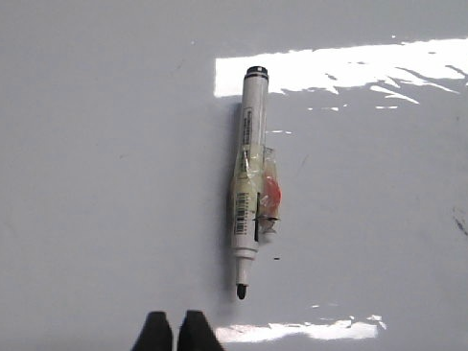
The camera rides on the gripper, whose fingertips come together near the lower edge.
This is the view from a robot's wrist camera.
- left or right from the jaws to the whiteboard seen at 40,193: left
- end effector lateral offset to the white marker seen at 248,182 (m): right 0.04
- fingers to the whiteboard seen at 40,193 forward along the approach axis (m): 0.17
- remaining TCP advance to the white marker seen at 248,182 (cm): 15
